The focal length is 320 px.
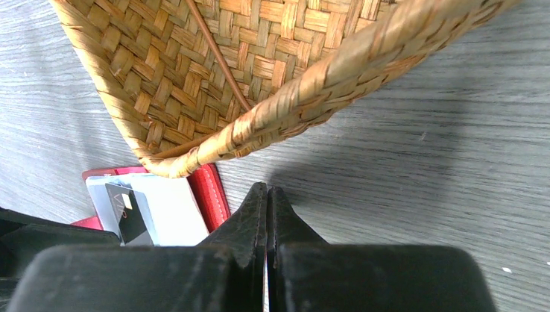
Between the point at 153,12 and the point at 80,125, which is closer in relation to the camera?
the point at 153,12

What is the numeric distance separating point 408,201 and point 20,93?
34.7cm

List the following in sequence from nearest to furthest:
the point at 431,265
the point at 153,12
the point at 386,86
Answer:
1. the point at 431,265
2. the point at 386,86
3. the point at 153,12

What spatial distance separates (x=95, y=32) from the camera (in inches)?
3.91

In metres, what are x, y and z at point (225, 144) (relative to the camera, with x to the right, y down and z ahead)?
(-0.011, -0.003, 0.071)

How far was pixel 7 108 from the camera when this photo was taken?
1.088 feet

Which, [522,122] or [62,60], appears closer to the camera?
[522,122]

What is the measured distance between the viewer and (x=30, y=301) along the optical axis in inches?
1.20

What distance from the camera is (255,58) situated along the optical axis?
13.2 cm

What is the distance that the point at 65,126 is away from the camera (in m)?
0.26

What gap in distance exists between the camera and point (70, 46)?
219 mm

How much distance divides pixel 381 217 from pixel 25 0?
28.7 cm

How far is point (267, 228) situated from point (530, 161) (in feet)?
0.26

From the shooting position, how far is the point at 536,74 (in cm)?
8.5

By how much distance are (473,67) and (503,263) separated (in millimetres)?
64

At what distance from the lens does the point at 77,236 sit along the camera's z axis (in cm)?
23.2

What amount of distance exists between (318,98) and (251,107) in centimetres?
7.8

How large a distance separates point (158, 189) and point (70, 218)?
0.644 feet

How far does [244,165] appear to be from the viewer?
158 mm

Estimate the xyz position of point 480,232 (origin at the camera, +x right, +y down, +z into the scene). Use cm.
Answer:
(6.8, 2.5, 10.6)

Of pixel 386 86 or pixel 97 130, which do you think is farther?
pixel 97 130

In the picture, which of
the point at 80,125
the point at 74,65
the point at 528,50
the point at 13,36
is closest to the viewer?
the point at 528,50

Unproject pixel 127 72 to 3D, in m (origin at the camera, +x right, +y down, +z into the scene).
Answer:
(-0.048, -0.027, 0.105)
